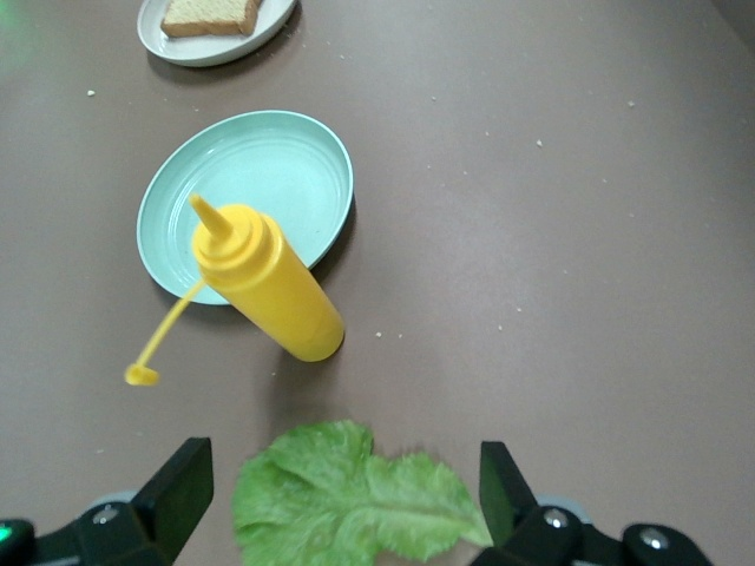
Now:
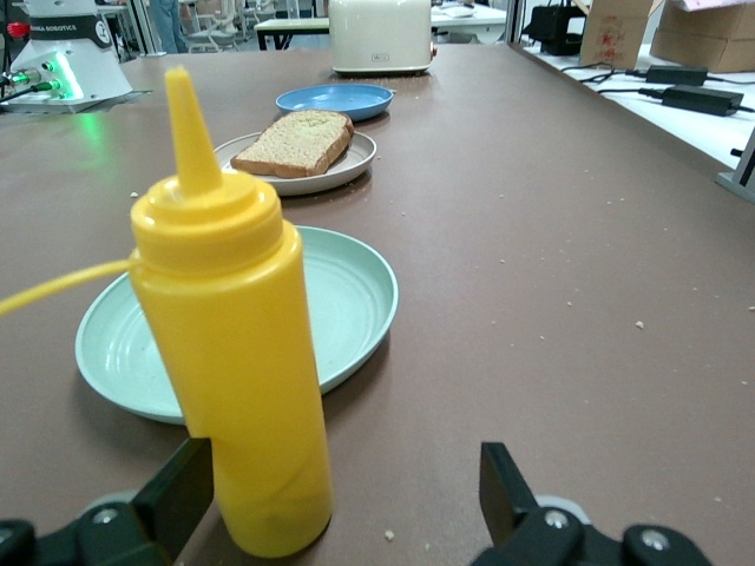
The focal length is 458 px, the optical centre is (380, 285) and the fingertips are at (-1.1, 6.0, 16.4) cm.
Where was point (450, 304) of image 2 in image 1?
[393, 157]
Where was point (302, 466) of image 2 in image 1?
[321, 321]
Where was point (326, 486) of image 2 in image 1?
[337, 321]
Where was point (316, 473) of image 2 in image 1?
[330, 320]
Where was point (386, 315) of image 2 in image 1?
[347, 185]
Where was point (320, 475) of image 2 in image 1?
[332, 319]
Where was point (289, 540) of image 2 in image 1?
[325, 352]
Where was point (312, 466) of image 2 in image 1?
[326, 318]
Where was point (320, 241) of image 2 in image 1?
[278, 121]
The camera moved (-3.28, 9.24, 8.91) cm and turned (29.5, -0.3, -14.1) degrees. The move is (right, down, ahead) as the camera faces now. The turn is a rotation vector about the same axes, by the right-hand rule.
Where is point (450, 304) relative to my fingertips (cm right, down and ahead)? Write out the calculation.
In image 1: (393, 157)
Lens distortion: small
With the camera's turn undone = (393, 157) rotated by (-29.5, 0.3, 14.1) degrees = (397, 403)
Shift in y = 403 - 304 = 99 px
Pixels from centre = 403 - 285 = 118 px
Depth = (focal length * move down - pixels from centre * move ahead) / shift = (458 * 9.24 - 118 * 8.91) / 99 = (4231.92 - 1051.38) / 99 = 3180.54 / 99 = 32.1 cm
Right of the camera = (x - centre x) * depth / focal length = (450 - 380) * 32.1 / 458 = 4.9 cm
Down from the camera = (y - centre y) * depth / focal length = (304 - 285) * 32.1 / 458 = 1.3 cm
From the fingertips = (right, down, depth) - fingertips = (4.9, 1.3, 32.1) - (-1.1, 6.0, 16.4) = (6.0, -4.7, 15.7) cm
If I closed now, would that point be between the fingertips? no
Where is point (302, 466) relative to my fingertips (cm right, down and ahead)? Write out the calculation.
In image 1: (321, 321)
Lens distortion: small
With the camera's turn undone = (321, 321) rotated by (-29.5, 0.3, 14.1) degrees = (271, 570)
Shift in y = 570 - 466 = 104 px
Pixels from centre = 570 - 285 = 285 px
Depth = (focal length * move down - pixels from centre * move ahead) / shift = (458 * 9.24 - 285 * 8.91) / 104 = (4231.92 - 2539.35) / 104 = 1692.57 / 104 = 16.3 cm
Right of the camera = (x - centre x) * depth / focal length = (302 - 380) * 16.3 / 458 = -2.8 cm
Down from the camera = (y - centre y) * depth / focal length = (466 - 285) * 16.3 / 458 = 6.4 cm
From the fingertips = (right, down, depth) - fingertips = (-2.8, 6.4, 16.3) - (-1.1, 6.0, 16.4) = (-1.7, 0.4, -0.1) cm
If I closed now, would that point be between the fingertips? yes
